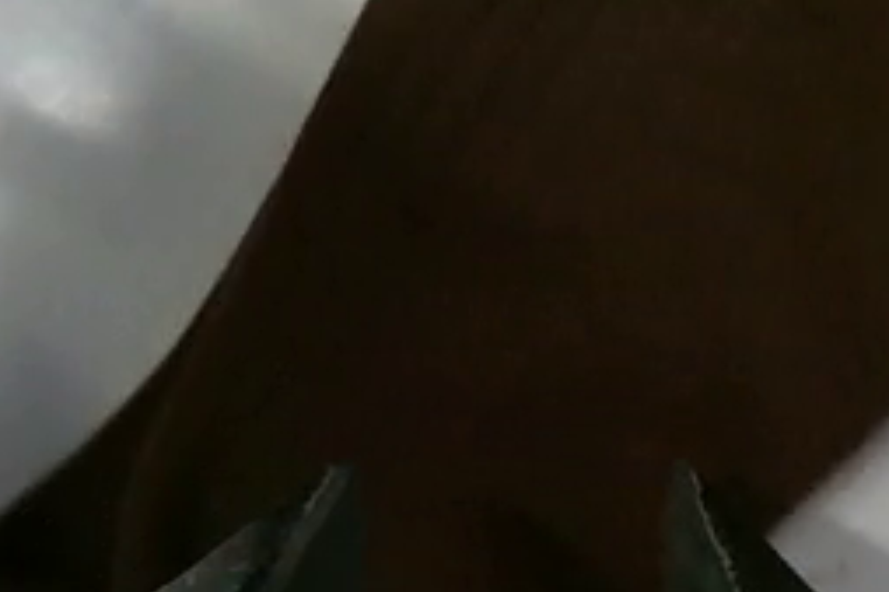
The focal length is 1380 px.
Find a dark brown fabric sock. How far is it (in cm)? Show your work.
Pixel: (663, 169)
Endpoints: (296, 149), (785, 507)
Span in the image = √((785 − 296)² + (507 − 149)²) = 606 px
Actual span ≈ 7.9 cm
Depth = focal length × actual span ÷ span in the image = 1380 × 7.9 ÷ 606 = 18.0 cm
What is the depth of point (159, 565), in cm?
19.3
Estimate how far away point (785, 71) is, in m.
0.17
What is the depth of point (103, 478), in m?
0.20
